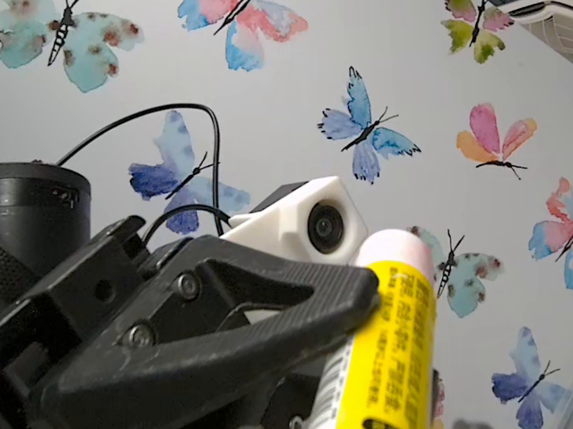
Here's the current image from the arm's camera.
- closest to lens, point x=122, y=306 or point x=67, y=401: point x=67, y=401
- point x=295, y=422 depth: 17.1 centimetres
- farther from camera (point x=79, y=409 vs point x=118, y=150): point x=118, y=150
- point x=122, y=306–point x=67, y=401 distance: 3.2 centimetres
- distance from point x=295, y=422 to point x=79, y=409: 6.3 centimetres
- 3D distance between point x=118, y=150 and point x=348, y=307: 59.5 centimetres
